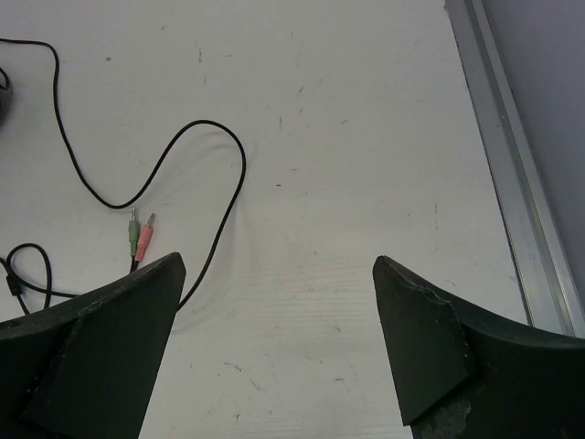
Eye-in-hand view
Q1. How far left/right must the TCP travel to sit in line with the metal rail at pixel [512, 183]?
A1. 20.1 centimeters right

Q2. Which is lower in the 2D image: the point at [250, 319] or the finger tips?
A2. The point at [250, 319]

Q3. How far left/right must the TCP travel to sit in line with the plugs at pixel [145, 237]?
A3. 12.9 centimeters left

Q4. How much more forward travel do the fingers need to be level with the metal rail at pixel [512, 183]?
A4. 14.9 centimeters

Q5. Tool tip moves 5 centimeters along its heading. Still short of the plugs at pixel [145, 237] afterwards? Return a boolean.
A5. True

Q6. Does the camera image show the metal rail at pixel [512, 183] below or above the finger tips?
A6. Above

